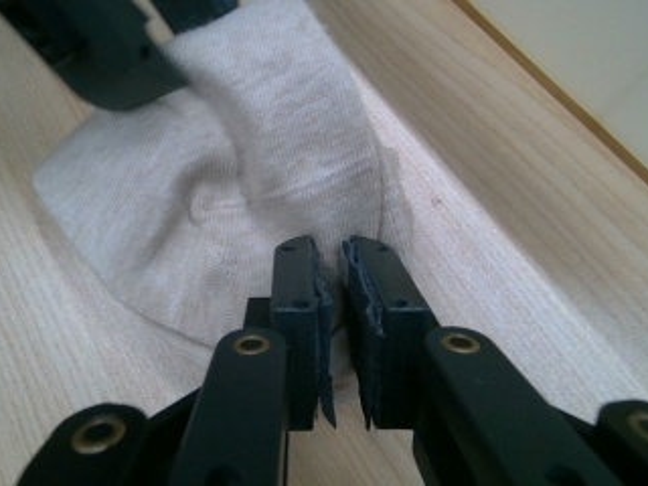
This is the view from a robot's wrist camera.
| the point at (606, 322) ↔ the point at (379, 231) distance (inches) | 2.8 |
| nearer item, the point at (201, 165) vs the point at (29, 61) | point at (201, 165) |
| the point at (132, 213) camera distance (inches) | 3.8 |
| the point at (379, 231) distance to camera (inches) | 4.0 |
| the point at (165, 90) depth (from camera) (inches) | 4.1 |
